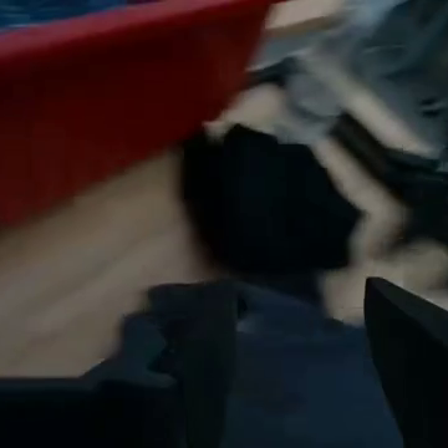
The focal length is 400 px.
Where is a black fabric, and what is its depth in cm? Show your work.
Pixel: (273, 217)
Edges: (183, 199), (345, 199)
Size in the image = 345 − 183 = 162 px
Real size ≈ 21.2 cm
Distance = focal length × real size / size in the image = 400 × 21.2 / 162 = 52.3 cm
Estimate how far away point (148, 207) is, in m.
0.487
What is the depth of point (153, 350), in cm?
6.6
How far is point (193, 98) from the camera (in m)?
0.441
